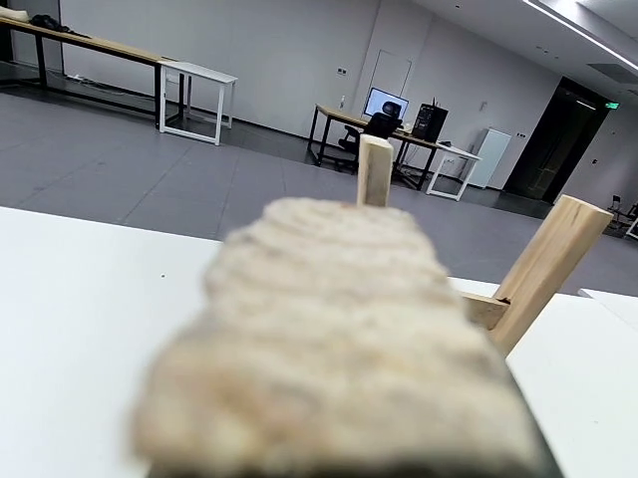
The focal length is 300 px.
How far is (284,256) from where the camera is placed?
9.7cm

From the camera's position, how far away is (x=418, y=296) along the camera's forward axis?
0.09 m

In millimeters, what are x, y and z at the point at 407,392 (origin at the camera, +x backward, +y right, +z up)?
(-64, 16, -29)

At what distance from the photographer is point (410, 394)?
64mm

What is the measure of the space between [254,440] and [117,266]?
38.8 centimetres

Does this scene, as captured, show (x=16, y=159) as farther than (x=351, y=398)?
Yes

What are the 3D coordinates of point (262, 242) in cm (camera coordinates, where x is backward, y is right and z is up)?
(-10.6, -2.4, 0.4)

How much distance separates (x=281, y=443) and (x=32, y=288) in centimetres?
38.2

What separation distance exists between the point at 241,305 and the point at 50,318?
1.049ft

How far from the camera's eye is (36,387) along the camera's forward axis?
9.00 inches

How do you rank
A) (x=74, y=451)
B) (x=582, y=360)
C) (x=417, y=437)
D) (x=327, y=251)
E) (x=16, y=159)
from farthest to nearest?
(x=16, y=159) → (x=582, y=360) → (x=74, y=451) → (x=327, y=251) → (x=417, y=437)

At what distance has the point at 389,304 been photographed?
84 millimetres

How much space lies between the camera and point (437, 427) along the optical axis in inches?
2.49

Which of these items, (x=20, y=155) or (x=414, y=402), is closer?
(x=414, y=402)

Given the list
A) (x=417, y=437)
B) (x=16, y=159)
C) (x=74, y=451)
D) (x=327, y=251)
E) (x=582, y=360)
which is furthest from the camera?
(x=16, y=159)

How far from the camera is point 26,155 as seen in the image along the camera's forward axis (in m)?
1.87

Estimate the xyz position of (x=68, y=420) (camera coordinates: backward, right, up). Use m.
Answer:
(-0.217, -0.191, -0.121)

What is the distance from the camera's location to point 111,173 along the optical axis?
200.7 centimetres

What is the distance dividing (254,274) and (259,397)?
0.04m

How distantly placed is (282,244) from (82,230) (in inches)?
16.57

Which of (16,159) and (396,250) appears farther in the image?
(16,159)

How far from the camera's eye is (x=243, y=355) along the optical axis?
7.0cm
